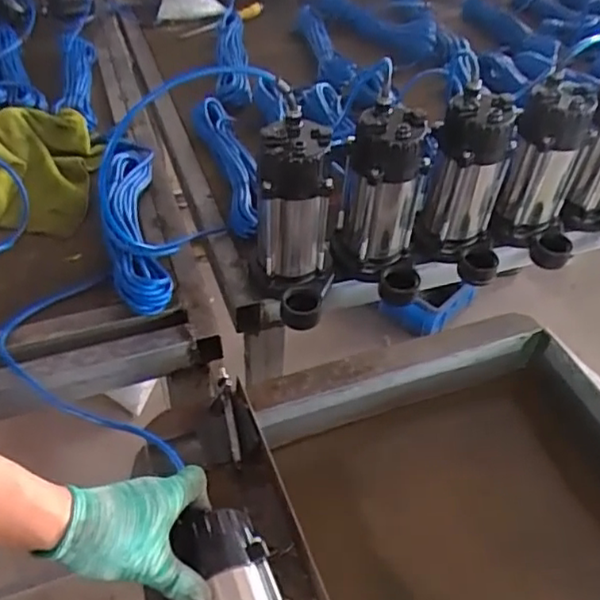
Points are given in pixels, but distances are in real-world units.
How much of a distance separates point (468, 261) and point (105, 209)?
1.849ft

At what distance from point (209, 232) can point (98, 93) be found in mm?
493

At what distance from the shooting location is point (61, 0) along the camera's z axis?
1.550 m

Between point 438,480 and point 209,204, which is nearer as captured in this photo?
point 438,480

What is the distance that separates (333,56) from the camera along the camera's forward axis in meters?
1.343

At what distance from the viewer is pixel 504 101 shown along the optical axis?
84.3 cm

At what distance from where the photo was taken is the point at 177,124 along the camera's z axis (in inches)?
48.29

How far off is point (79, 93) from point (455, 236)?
819mm

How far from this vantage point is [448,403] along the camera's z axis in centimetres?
96.3

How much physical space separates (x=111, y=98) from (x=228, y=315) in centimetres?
64.5

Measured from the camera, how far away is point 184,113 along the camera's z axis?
1.230 metres

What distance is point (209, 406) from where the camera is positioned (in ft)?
2.467

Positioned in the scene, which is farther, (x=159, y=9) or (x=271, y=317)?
(x=159, y=9)

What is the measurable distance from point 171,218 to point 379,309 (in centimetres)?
95.5

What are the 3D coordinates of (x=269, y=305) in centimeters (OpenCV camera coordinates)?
(-4.4, 0.7, 90.1)

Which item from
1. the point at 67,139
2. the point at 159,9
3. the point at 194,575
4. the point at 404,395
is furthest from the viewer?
the point at 159,9

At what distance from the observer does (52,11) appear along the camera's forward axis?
1.499 meters

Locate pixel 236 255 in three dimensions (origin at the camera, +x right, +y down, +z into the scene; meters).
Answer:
(-0.097, -0.069, 0.958)

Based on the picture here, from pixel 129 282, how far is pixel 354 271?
0.319 meters

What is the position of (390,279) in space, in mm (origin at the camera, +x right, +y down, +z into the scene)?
(129, -29, 892)

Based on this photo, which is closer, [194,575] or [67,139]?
[194,575]

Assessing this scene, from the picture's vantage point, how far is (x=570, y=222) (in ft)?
3.311

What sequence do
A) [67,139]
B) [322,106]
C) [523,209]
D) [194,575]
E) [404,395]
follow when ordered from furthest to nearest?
[322,106]
[67,139]
[523,209]
[404,395]
[194,575]
